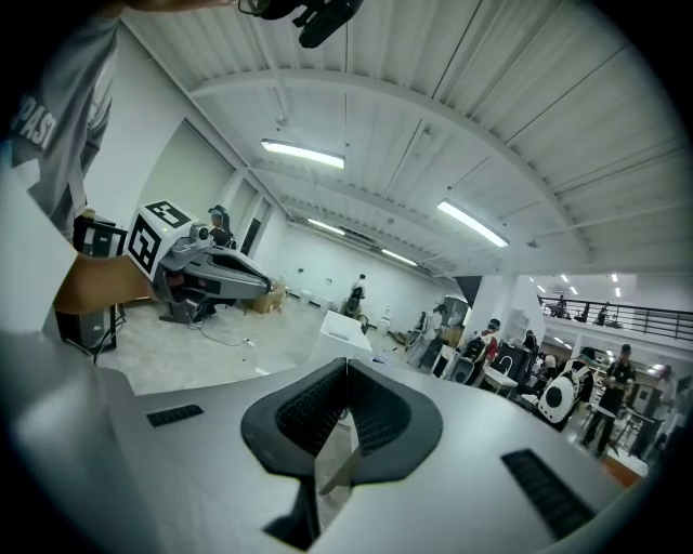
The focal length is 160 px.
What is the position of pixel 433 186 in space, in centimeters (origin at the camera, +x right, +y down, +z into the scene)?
(111.6, -120.3, 182.1)

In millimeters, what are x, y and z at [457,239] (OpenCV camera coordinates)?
(2039, -731, 2671)

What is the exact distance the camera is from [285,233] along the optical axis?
15.391ft

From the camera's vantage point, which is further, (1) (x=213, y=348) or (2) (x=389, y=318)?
(2) (x=389, y=318)

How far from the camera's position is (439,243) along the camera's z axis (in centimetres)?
344.4

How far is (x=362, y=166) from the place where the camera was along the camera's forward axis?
78.20 inches

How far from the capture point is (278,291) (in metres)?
3.48

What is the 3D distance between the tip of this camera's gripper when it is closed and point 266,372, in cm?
196.7

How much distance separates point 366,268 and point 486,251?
3.07 meters

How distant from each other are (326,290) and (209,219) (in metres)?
3.42

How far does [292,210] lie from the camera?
4.46 metres

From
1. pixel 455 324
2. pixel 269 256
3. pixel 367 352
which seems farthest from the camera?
pixel 269 256

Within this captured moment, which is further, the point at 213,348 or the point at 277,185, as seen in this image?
the point at 277,185

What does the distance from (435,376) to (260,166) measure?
17.541 feet

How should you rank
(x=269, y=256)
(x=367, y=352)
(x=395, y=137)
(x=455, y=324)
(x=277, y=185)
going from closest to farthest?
(x=395, y=137)
(x=367, y=352)
(x=277, y=185)
(x=455, y=324)
(x=269, y=256)

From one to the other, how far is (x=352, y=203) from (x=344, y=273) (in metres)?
2.05

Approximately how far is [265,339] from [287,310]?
1769 mm

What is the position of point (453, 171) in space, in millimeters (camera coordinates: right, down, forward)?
(1161, -1187, 1428)

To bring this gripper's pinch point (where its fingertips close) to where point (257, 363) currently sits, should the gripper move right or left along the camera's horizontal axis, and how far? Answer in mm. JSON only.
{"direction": "left", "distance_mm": 1049}

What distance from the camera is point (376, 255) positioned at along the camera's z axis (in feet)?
15.40

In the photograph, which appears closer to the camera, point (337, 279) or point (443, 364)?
point (443, 364)

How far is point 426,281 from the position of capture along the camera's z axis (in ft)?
15.75

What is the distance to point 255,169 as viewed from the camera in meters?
2.53

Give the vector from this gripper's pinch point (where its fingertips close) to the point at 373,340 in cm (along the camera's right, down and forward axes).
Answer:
(69.6, 164.1, 420.2)

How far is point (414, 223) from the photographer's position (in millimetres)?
2635

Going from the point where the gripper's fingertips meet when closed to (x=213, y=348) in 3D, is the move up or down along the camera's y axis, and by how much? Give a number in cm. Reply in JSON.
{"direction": "down", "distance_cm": 74.3}

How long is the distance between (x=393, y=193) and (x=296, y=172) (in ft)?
5.73
